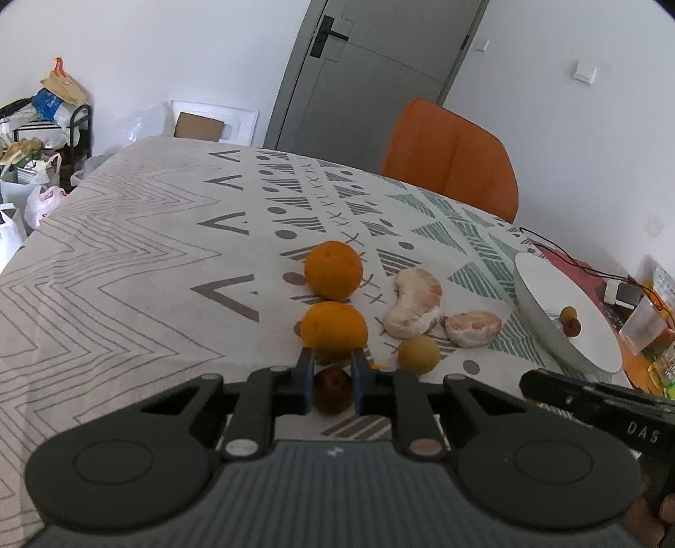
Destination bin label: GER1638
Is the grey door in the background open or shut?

The grey door is shut.

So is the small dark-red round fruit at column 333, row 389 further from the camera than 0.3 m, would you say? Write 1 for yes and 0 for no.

0

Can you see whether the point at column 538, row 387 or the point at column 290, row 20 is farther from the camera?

point at column 290, row 20

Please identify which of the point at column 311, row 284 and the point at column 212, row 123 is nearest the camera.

point at column 311, row 284

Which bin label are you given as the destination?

GER1638

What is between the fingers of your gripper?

A small dark-red round object, like a fruit

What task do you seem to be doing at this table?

I seem to be picking up small round fruits and putting them in the white bowl.

